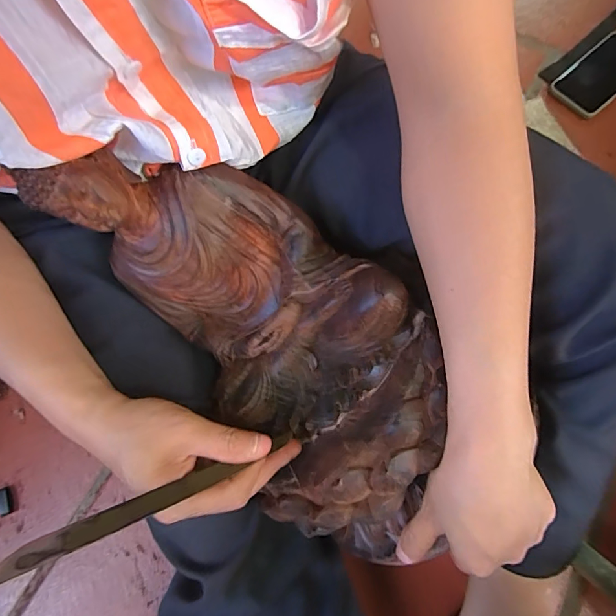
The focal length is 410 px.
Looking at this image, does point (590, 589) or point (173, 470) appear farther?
point (590, 589)

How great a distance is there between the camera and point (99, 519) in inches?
8.98

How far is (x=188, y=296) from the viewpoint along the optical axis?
310 millimetres

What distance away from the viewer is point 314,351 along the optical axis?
31.0 cm

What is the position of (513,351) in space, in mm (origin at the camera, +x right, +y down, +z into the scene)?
(118, 25, 235)

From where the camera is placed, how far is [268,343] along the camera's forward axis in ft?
0.998

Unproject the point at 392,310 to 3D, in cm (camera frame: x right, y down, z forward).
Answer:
(5.4, 0.1, 26.3)

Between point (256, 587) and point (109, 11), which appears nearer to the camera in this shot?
point (109, 11)

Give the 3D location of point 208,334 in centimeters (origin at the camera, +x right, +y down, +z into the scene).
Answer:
(-8.2, 2.2, 34.2)

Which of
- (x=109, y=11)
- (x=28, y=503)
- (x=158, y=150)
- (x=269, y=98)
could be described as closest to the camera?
(x=109, y=11)

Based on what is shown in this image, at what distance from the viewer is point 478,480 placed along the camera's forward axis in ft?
0.774

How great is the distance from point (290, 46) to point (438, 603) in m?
0.519

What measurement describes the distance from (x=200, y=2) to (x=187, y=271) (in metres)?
0.158

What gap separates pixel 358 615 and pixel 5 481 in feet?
1.381

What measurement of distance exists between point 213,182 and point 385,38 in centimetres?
13.7

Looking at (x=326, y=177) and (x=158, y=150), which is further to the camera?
(x=326, y=177)

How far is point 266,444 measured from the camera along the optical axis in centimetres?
26.9

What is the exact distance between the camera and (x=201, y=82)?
27.1 cm

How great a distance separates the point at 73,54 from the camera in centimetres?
19.9

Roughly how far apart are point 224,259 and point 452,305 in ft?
0.514

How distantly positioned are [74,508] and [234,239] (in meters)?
0.395

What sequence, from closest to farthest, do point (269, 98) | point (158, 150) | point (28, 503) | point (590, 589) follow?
point (158, 150) < point (269, 98) < point (590, 589) < point (28, 503)

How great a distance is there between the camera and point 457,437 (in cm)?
24.0
